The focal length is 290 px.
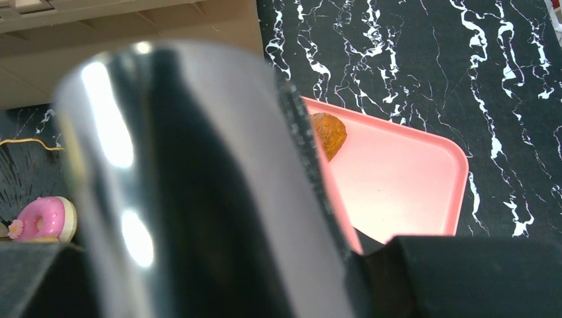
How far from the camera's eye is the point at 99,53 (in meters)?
0.328

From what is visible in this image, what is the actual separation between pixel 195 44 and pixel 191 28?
0.79 inches

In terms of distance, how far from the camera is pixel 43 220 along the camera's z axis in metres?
0.326

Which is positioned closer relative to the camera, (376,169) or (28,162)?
(376,169)

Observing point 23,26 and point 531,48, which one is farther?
point 531,48

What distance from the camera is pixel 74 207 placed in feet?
1.165

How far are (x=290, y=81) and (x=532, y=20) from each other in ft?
1.129

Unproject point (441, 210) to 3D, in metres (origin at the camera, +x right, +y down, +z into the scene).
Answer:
(0.180, 0.055, 0.321)

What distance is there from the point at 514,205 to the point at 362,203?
0.551ft

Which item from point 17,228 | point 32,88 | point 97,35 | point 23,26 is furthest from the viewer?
point 32,88

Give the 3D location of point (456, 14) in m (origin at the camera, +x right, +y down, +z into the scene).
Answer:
(0.251, -0.213, 0.409)

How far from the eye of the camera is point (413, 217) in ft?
1.057

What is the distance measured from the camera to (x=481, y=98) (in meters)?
0.364

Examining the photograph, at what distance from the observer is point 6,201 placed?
0.378 metres

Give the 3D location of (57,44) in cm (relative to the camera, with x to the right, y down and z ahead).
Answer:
(-24.4, -12.7, 30.9)

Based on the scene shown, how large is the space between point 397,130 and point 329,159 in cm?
9.3

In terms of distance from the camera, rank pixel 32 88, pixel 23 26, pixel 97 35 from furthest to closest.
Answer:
pixel 32 88 > pixel 97 35 > pixel 23 26

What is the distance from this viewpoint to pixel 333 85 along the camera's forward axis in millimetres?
390

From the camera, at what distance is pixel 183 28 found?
30.5 cm

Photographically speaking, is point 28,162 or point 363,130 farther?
point 28,162

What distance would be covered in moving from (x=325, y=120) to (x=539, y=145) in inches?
10.11

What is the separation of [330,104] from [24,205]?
0.420 meters

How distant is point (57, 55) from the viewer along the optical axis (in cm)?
32.5
